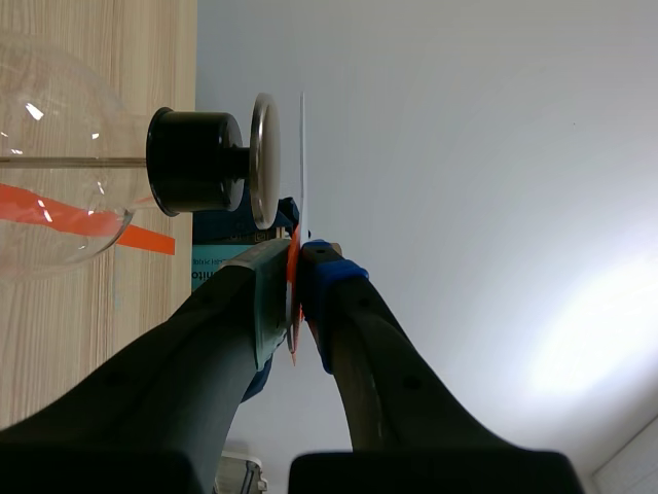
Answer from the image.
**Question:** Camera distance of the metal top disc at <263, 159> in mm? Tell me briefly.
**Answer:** Looks like 135 millimetres.

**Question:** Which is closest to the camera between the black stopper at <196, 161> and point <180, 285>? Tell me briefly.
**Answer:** The black stopper at <196, 161> is closer to the camera.

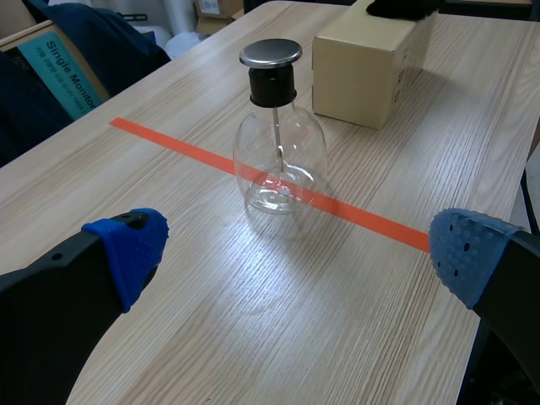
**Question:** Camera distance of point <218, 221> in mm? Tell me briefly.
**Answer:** Looks like 351 millimetres.

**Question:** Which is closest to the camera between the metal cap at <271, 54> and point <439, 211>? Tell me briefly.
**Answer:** The metal cap at <271, 54> is closer to the camera.

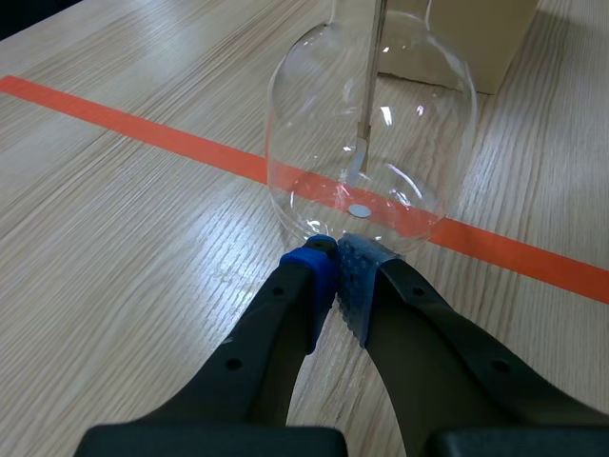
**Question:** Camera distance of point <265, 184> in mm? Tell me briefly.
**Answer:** Looks like 223 millimetres.

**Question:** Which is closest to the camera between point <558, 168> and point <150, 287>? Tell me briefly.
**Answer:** Point <150, 287> is closer to the camera.

